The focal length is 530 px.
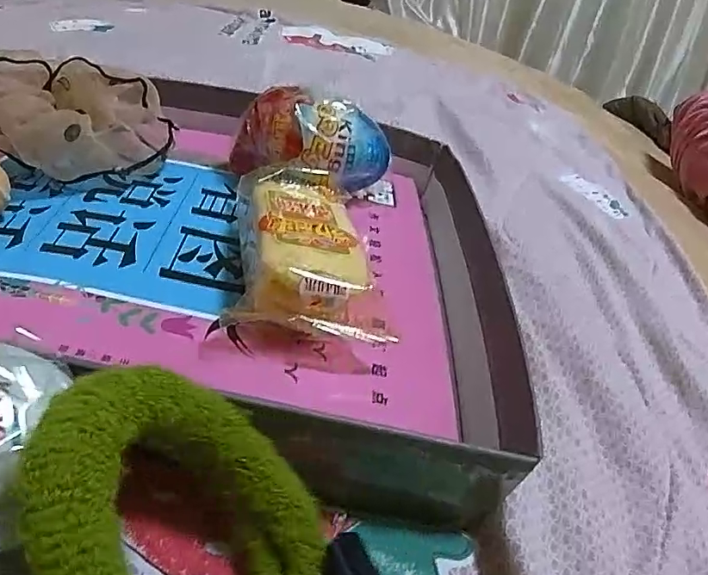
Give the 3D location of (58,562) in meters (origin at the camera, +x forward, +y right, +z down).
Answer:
(0.069, -0.048, 0.045)

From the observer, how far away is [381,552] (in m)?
0.13

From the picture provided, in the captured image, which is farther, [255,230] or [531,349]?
[531,349]

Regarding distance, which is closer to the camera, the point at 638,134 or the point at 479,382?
the point at 479,382

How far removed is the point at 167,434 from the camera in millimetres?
103

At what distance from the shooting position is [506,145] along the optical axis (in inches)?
17.44

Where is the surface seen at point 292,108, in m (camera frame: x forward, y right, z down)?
(0.247, -0.025, -0.088)

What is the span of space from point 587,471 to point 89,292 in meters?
0.19

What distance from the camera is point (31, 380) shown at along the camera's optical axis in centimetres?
9.3

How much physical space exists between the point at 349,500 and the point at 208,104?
252 mm

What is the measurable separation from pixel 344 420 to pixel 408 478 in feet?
0.09

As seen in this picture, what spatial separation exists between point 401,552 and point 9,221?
20.5cm

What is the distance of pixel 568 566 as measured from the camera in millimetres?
136

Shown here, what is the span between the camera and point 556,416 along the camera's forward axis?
19.5 cm

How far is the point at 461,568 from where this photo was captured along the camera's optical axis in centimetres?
13.6

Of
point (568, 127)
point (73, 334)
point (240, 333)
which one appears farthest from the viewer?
point (568, 127)

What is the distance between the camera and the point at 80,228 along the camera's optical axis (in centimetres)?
20.2

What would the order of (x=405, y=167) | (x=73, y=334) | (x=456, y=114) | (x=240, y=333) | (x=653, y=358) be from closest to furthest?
(x=73, y=334), (x=240, y=333), (x=653, y=358), (x=405, y=167), (x=456, y=114)

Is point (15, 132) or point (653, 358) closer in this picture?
point (15, 132)

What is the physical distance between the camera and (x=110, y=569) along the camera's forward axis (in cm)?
7.3

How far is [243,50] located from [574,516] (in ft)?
1.58

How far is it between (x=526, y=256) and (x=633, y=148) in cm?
81.1

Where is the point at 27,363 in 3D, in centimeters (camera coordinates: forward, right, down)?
(9.7, -6.9, 1.4)
